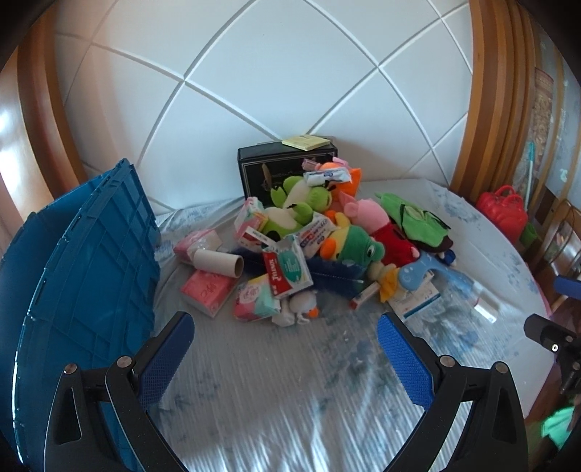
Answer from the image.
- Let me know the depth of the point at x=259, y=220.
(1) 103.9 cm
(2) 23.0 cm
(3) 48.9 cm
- (3)
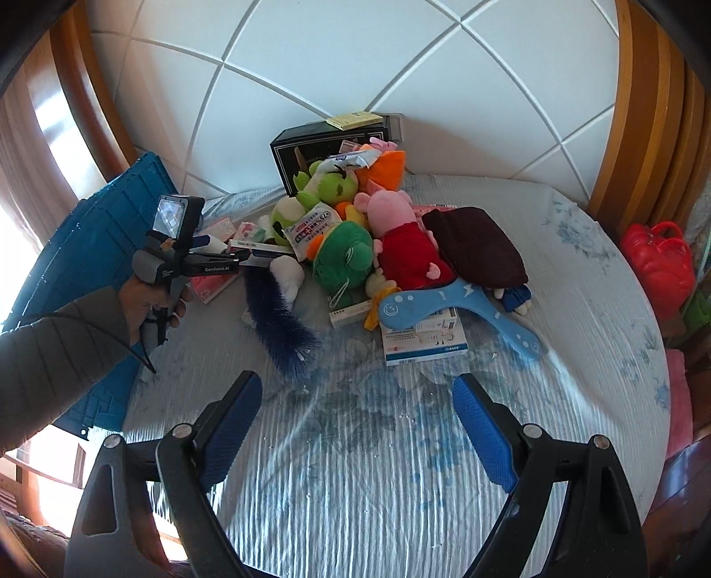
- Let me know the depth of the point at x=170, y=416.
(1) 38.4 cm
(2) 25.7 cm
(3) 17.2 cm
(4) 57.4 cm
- (1)
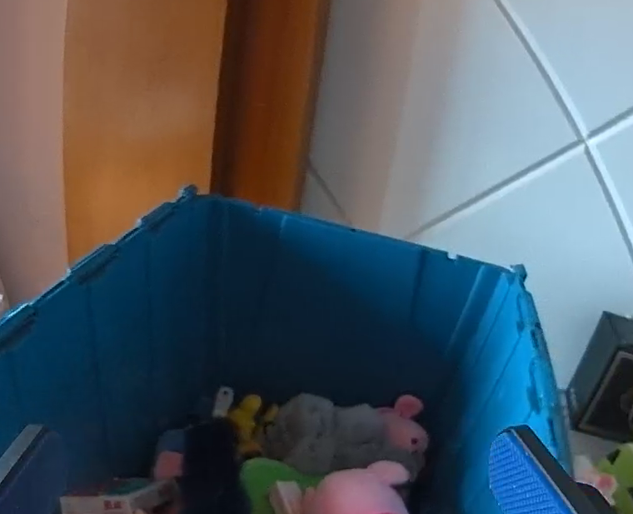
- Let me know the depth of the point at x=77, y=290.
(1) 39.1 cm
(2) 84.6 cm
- (1)
